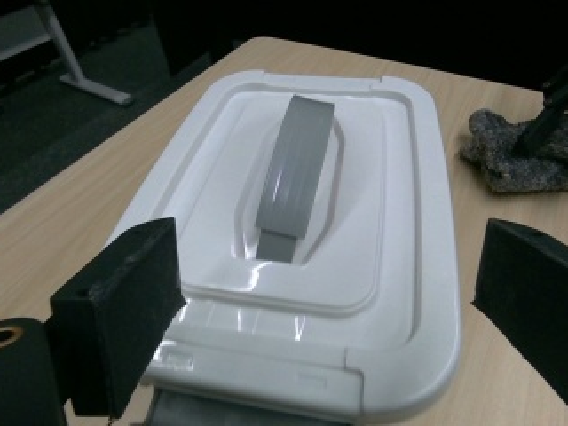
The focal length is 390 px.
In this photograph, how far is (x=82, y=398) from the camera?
0.225ft

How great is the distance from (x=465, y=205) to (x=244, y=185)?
10.10 inches

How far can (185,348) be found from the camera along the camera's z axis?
0.516 ft

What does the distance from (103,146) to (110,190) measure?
0.09 metres

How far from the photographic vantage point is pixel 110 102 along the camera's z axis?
1893mm

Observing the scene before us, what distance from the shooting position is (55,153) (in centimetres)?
163.8

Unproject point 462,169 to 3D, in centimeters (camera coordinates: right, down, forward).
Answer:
(19.3, -4.7, 41.0)

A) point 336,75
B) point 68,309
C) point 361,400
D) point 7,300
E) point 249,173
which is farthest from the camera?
point 336,75

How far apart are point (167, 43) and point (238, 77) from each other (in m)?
1.44

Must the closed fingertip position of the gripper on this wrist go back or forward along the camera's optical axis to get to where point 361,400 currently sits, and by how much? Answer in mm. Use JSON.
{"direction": "forward", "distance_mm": 24}

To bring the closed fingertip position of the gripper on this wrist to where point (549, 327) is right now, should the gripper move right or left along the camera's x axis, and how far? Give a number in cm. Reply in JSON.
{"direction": "right", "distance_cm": 4.1}

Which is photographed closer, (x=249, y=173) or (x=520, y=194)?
(x=249, y=173)

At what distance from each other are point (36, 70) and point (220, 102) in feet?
7.93

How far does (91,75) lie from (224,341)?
7.651 ft

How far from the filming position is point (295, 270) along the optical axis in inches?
6.95

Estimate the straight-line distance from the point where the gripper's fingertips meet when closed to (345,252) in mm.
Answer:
71

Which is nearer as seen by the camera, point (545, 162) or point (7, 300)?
point (7, 300)

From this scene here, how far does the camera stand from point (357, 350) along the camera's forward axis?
0.491ft

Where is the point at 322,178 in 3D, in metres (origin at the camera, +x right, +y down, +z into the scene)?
(0.022, -0.020, 0.219)

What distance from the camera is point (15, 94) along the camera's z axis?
6.590 feet

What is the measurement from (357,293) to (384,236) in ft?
0.13

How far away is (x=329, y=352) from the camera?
15.2 centimetres

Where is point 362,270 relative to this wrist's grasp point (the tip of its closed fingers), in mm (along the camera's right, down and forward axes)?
(23, 19, 62)

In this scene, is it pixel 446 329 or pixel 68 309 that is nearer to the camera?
pixel 68 309

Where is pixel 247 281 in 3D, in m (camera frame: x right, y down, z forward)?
(-0.016, 0.031, 0.175)

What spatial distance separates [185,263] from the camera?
18.4cm

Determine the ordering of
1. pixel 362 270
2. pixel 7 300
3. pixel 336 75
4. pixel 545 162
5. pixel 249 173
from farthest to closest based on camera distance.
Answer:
pixel 336 75 → pixel 545 162 → pixel 7 300 → pixel 249 173 → pixel 362 270
